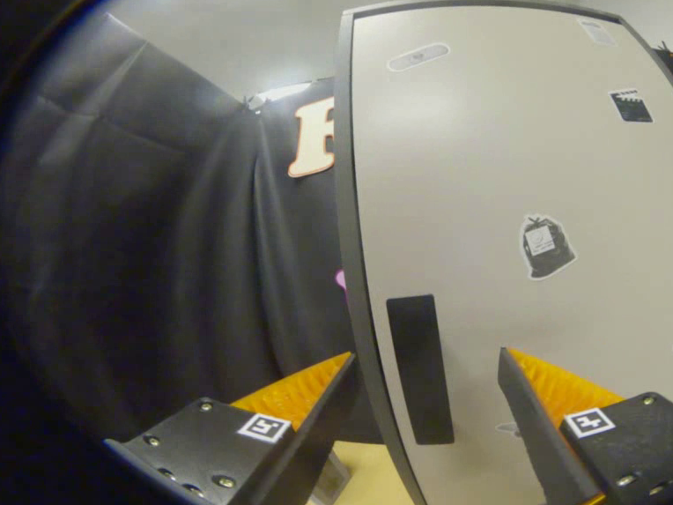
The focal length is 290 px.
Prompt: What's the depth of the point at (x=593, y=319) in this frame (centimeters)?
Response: Around 13.5 centimeters.

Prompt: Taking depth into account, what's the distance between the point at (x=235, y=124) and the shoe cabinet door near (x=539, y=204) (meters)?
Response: Just about 0.993 meters.

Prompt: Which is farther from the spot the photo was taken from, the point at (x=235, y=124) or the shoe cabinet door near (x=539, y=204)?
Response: The point at (x=235, y=124), I'd say.

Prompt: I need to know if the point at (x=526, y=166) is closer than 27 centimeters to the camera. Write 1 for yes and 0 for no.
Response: 1

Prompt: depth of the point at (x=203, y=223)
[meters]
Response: The point at (x=203, y=223) sits about 0.735 meters away.

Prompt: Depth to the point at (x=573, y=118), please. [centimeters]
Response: Estimated at 13.8 centimeters.

